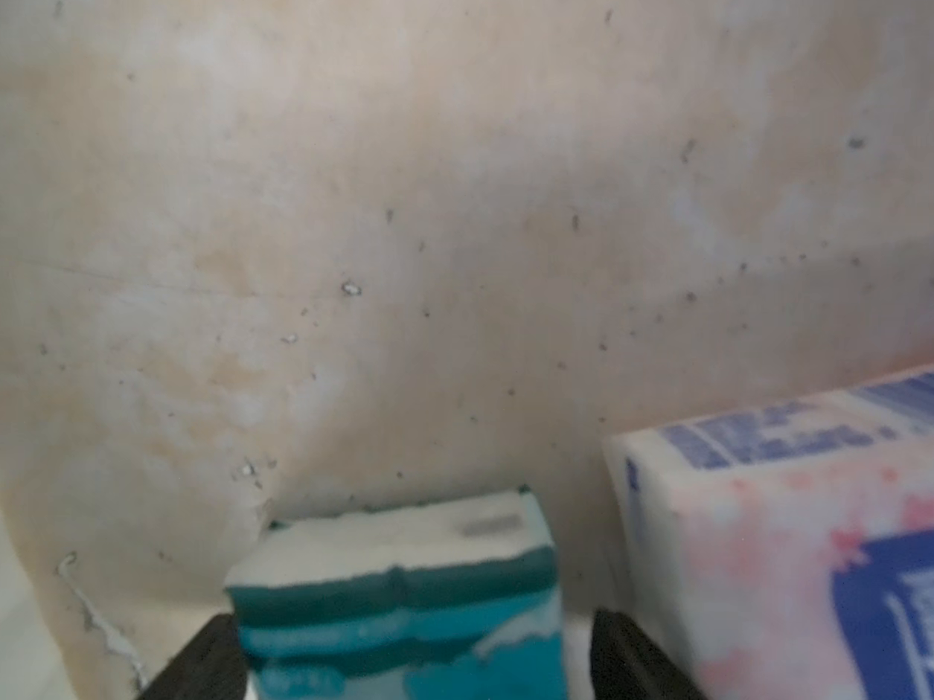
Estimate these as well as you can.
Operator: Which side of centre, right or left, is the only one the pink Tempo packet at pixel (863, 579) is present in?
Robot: right
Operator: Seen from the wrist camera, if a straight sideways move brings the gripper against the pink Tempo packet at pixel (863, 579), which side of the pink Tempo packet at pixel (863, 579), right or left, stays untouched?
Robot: right
